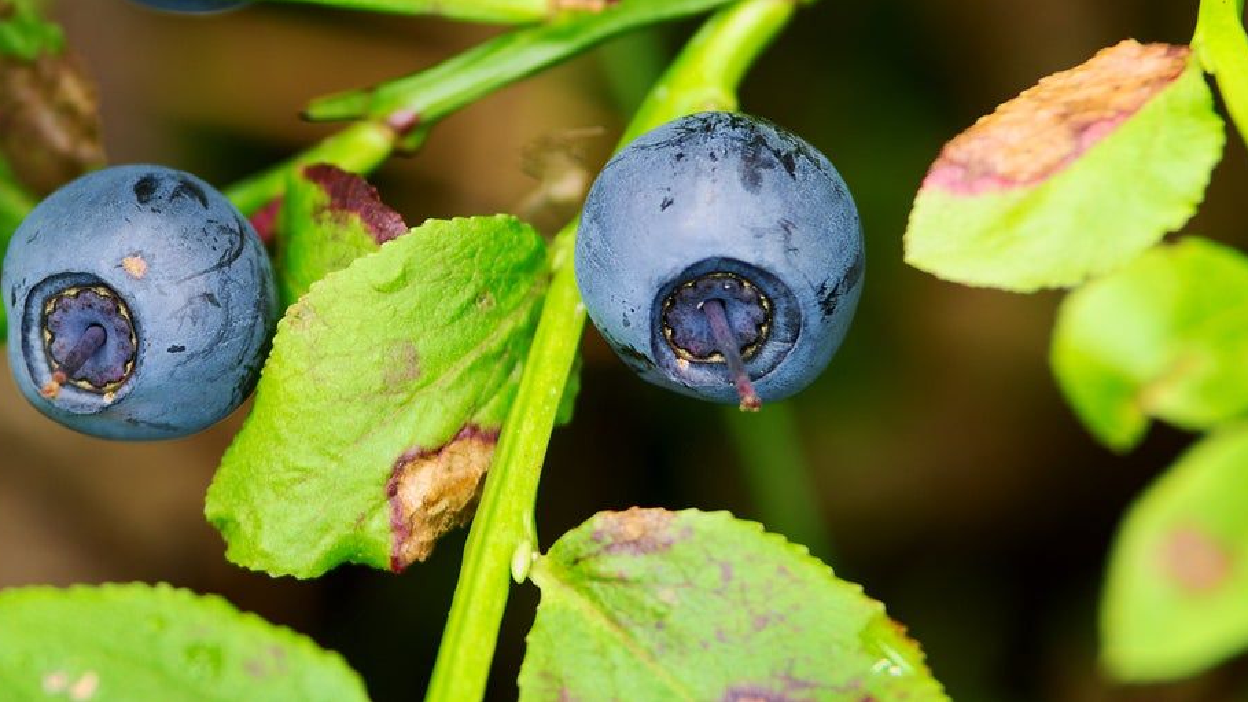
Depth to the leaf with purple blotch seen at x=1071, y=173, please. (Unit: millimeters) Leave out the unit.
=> 66
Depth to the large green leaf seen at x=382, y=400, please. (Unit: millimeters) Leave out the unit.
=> 72
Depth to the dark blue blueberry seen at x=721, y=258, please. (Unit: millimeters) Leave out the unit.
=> 69
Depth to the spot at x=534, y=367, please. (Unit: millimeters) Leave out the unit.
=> 74
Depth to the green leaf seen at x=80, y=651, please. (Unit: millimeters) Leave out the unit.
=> 67
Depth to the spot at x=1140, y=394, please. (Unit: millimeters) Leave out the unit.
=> 58
